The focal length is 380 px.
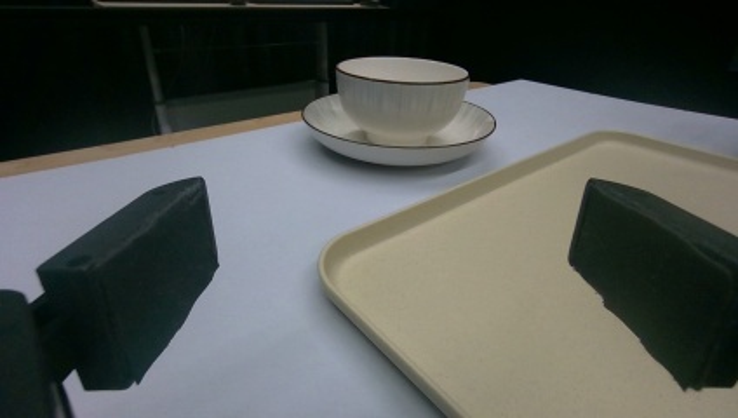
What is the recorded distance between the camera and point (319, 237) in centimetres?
22.9

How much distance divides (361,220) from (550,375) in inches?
5.46

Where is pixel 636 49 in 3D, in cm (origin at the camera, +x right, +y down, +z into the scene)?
(53.1, -31.8, 74.5)

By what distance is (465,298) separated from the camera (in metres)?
0.18

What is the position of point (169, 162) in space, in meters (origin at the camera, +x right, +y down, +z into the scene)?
(-0.167, -0.039, 0.314)

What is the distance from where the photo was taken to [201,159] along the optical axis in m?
0.32

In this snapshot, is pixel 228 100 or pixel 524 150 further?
pixel 228 100

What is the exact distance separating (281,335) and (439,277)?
0.276 feet

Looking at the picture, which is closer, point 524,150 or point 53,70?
point 524,150

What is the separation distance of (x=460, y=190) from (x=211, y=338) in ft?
0.59

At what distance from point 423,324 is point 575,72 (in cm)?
91.7

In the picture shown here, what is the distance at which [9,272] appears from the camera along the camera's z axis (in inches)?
7.46

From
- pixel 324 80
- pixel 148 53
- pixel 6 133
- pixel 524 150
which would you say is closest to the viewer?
pixel 524 150

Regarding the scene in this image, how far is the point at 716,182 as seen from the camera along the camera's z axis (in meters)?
0.32

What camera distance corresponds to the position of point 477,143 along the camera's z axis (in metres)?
0.30

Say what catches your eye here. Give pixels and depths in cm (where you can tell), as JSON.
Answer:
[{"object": "empty cream tray", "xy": [488, 281], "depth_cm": 19.6}, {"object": "white plate", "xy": [336, 131]}, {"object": "white ribbed bowl", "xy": [401, 96], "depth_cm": 28.7}]

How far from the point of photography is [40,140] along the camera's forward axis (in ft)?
4.06

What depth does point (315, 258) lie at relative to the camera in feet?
0.69
